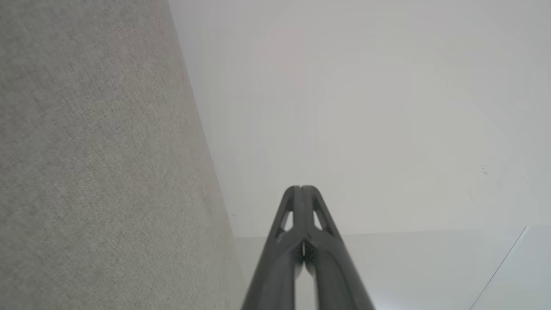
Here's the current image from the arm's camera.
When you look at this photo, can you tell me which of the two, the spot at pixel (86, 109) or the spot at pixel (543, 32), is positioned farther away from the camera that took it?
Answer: the spot at pixel (543, 32)
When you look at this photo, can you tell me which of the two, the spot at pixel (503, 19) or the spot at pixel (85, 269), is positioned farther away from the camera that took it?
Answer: the spot at pixel (503, 19)
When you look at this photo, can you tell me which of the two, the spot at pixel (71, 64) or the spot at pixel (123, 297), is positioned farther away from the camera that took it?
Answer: the spot at pixel (123, 297)
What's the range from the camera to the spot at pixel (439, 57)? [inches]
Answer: roughly 17.9 inches
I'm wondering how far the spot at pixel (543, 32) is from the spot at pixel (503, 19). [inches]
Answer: roughly 3.1 inches
